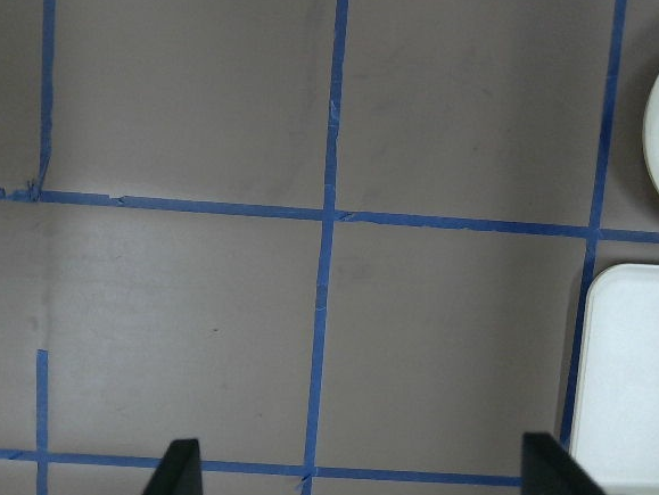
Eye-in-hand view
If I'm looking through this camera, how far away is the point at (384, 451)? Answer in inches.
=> 19 in.
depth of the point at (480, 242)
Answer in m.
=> 0.48 m.
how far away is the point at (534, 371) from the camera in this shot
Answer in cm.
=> 49 cm.
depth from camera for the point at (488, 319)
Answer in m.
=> 0.49 m.
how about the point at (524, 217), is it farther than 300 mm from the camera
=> Yes.
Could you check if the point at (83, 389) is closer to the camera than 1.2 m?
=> Yes.
